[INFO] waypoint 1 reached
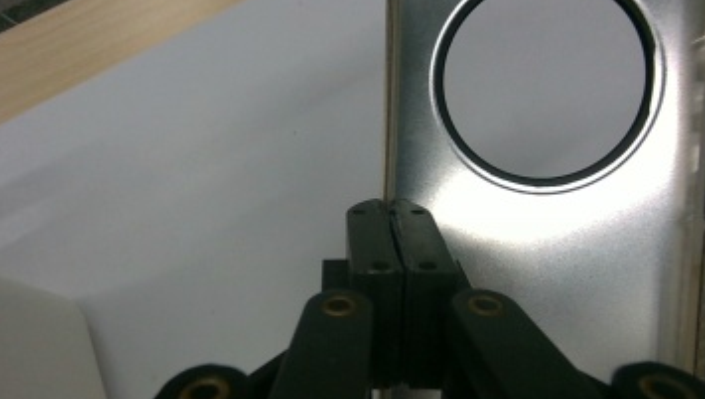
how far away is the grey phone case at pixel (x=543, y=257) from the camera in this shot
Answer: 10.3 cm.
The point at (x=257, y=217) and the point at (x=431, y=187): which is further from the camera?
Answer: The point at (x=257, y=217).
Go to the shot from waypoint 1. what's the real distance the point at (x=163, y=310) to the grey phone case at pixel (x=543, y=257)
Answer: 15.4 cm.
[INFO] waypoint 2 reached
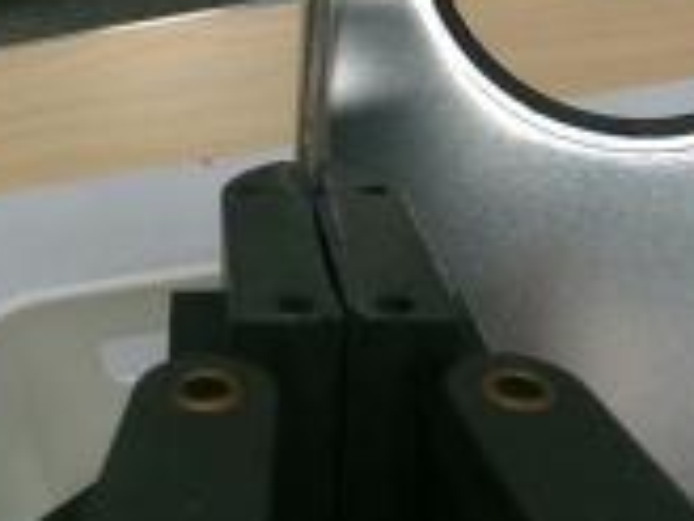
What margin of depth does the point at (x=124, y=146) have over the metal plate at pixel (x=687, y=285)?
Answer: 25.5 cm.
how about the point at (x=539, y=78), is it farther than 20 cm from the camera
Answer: Yes.
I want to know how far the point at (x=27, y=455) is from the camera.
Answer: 19.4 cm.
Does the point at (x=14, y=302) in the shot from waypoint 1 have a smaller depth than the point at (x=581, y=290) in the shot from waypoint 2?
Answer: No.
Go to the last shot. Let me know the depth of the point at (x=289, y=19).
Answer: 40.9 cm.
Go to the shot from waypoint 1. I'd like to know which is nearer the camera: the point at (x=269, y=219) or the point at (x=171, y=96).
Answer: The point at (x=269, y=219).
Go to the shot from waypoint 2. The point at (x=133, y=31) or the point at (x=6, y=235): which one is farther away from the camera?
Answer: The point at (x=133, y=31).
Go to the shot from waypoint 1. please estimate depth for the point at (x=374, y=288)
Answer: 7.5 cm.
